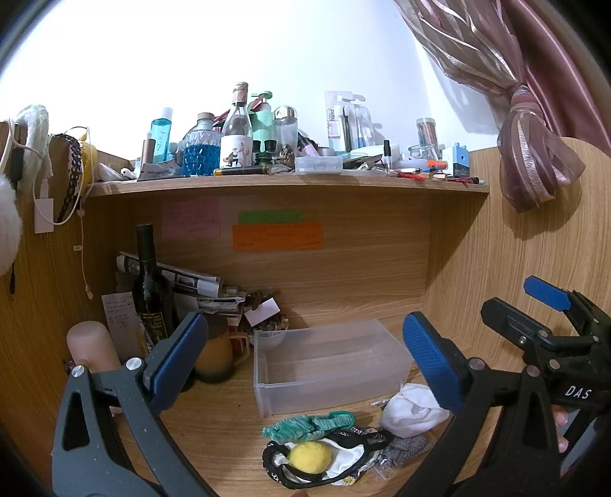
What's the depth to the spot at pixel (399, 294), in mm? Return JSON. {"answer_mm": 605}
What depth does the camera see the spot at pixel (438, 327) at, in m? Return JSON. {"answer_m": 0.531}
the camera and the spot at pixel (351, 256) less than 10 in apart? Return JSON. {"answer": false}
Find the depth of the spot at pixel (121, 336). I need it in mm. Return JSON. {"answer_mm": 311}
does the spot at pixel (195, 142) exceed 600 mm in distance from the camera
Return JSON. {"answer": false}
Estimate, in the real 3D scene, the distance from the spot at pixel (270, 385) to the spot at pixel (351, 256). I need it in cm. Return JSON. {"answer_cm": 36.8}
